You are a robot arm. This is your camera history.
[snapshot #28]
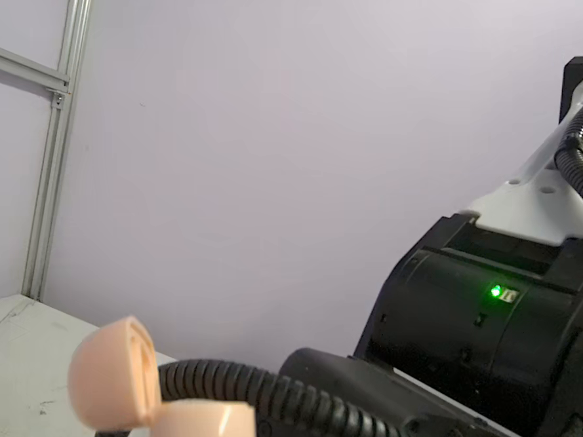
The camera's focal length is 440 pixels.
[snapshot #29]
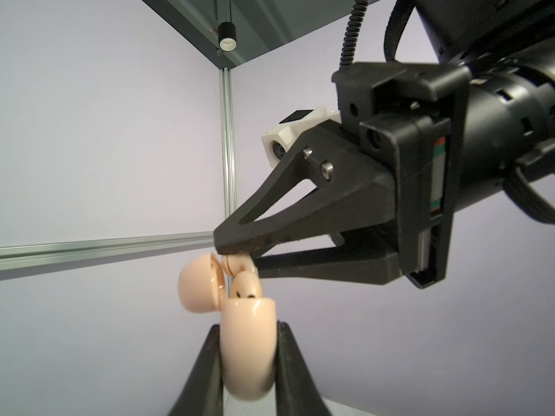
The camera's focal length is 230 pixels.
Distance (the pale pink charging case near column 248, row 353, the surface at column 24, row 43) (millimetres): 548
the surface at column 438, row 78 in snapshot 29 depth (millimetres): 81
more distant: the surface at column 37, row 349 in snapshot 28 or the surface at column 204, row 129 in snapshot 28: surface at column 204, row 129 in snapshot 28
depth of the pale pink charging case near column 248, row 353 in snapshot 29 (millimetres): 75
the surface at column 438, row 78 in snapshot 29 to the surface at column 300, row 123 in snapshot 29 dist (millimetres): 109
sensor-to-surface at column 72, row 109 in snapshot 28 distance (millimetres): 795
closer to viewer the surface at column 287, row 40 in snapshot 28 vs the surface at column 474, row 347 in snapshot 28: surface at column 474, row 347 in snapshot 28
